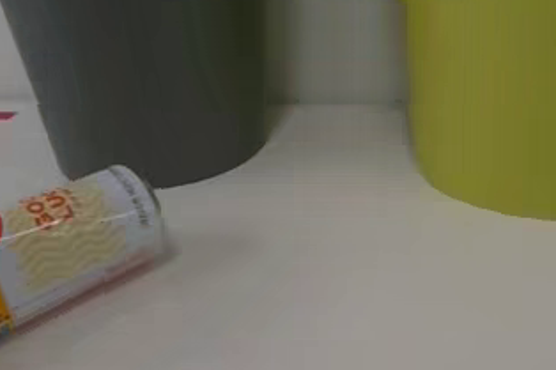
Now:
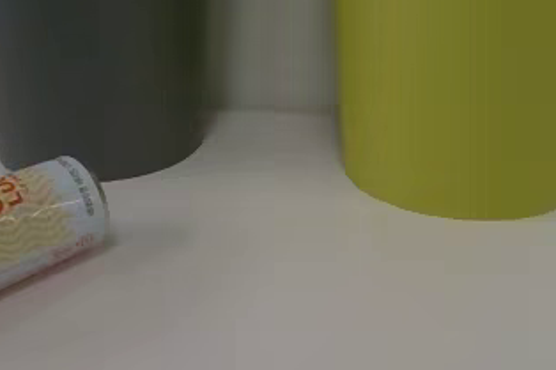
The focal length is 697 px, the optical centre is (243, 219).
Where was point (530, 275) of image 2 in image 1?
out of view
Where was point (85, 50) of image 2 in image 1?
[139, 52]
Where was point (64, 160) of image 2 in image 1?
[116, 169]
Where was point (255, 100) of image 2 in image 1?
[321, 94]
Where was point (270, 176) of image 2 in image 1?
[337, 176]
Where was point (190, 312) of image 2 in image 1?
[250, 331]
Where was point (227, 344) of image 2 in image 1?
[290, 367]
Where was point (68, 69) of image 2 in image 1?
[121, 73]
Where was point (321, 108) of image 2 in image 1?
[392, 100]
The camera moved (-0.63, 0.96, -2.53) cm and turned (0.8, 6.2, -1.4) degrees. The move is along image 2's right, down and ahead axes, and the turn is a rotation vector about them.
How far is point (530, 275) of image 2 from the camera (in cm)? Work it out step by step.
Match in image 1: out of view, so can't triangulate
Estimated depth ≈ 35.9 cm
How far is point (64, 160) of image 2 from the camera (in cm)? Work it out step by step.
Match in image 1: (116, 169)
Lens distortion: small
With the camera's turn undone = (116, 169) rotated by (-0.8, -6.2, 1.4) degrees = (38, 174)
Disparity in x = 38 - 64 = -26 px
Pixels from centre = 38 - 243 = -205 px
Depth = (focal length · move right - pixels from centre · move ahead) / disparity = (697 · (-0.63) - (-205) · (-2.53)) / (-26) = (-439.11 - 518.65) / (-26) = -957.76 / (-26) = 36.8 cm
